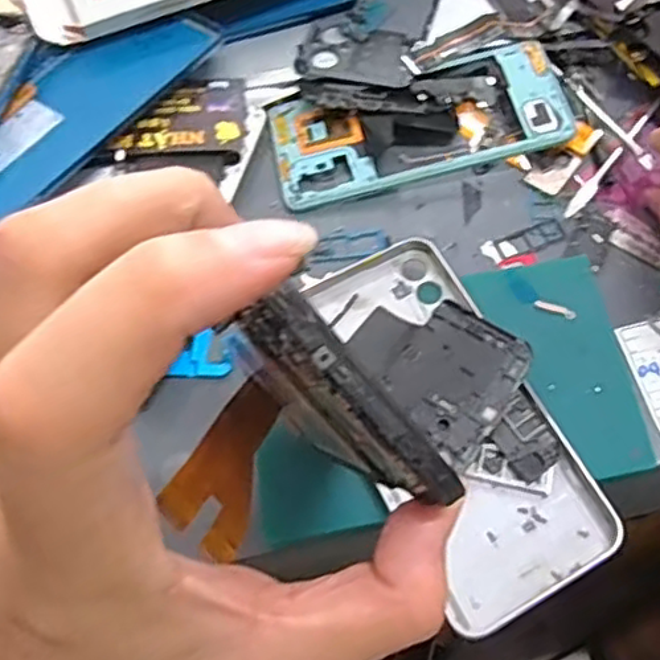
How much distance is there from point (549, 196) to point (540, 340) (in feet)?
0.314

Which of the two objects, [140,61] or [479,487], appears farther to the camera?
[140,61]

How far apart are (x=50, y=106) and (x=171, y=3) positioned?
0.087m

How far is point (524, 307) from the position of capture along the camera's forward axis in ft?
1.149

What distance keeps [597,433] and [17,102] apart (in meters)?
0.339

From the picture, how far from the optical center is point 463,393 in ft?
1.074

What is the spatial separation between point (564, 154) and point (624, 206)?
0.047 m

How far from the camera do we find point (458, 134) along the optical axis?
0.419 m

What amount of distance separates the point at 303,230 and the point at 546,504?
8.30 inches

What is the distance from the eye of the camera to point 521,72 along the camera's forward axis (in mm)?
414

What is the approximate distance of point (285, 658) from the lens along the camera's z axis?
18.6 cm

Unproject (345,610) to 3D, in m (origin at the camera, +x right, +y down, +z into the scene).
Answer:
(0.005, 0.065, 0.188)

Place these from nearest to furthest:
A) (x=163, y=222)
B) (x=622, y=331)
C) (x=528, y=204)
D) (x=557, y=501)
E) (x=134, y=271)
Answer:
(x=134, y=271) → (x=163, y=222) → (x=557, y=501) → (x=622, y=331) → (x=528, y=204)

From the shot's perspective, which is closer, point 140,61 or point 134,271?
point 134,271

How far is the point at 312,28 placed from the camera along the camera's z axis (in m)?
0.455

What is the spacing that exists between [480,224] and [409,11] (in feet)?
0.498

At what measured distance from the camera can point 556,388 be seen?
1.085ft

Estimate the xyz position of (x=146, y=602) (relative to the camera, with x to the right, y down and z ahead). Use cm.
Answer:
(-3.5, 5.3, 16.2)

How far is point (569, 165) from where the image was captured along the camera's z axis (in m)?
0.401

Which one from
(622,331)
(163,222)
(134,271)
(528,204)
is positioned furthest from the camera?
(528,204)

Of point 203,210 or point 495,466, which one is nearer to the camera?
point 203,210

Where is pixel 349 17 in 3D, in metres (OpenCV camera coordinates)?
(0.013, -0.189, 0.454)

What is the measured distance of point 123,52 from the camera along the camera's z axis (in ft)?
1.435
